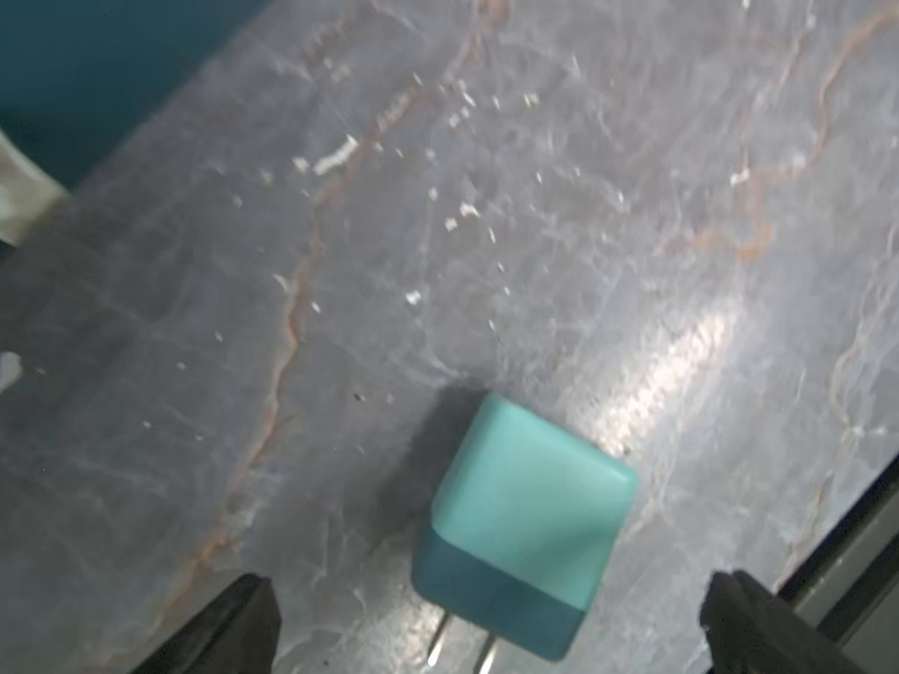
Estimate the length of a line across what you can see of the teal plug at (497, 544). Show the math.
True size ≈ 4.1 cm
Endpoints: (431, 515), (596, 589)
Size in the image = √((596 − 431)² + (589 − 515)²) = 181 px
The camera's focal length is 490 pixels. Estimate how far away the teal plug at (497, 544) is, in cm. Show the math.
Depth = focal length × true size ÷ size in the image = 490 × 4.1 ÷ 181 = 11.1 cm
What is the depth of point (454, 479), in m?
0.11
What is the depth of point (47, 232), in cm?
12.5
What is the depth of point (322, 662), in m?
0.13
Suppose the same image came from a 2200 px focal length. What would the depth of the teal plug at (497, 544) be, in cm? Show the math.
Depth = focal length × true size ÷ size in the image = 2200 × 4.1 ÷ 181 = 49.8 cm
